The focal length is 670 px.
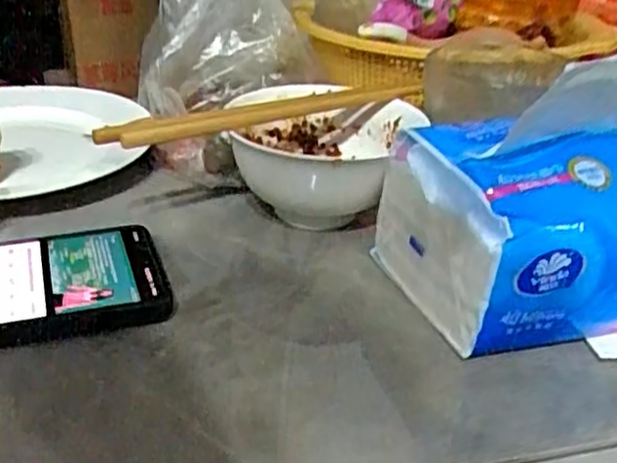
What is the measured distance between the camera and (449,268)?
314mm

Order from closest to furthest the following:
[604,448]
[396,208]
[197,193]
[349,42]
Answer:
[604,448], [396,208], [197,193], [349,42]

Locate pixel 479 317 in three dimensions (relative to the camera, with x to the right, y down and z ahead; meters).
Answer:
(0.070, 0.037, 0.295)

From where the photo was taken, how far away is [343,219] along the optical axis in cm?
40.2

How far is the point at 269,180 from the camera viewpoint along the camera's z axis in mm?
368

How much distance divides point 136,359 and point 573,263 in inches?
7.44

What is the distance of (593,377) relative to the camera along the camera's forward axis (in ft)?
1.003

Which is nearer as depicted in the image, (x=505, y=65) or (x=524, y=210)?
(x=524, y=210)

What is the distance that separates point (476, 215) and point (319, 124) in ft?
0.583

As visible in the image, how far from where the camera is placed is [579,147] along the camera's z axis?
30.8cm

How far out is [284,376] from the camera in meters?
0.298

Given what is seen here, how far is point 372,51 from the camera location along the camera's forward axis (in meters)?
0.486

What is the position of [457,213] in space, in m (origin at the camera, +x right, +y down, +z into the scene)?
(0.063, -0.007, 0.305)

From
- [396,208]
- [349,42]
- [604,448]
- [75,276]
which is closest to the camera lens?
[604,448]

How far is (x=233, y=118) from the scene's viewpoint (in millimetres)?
373

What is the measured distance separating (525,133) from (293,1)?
0.283 meters

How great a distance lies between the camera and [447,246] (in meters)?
0.314

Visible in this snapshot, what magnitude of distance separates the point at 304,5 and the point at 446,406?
0.388 m

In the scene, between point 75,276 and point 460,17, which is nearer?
point 75,276

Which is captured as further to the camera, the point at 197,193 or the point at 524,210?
the point at 197,193

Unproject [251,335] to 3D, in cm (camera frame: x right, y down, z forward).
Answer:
(-2.7, 4.9, 31.3)

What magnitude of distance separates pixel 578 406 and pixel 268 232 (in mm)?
183

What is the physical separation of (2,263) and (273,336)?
143 mm
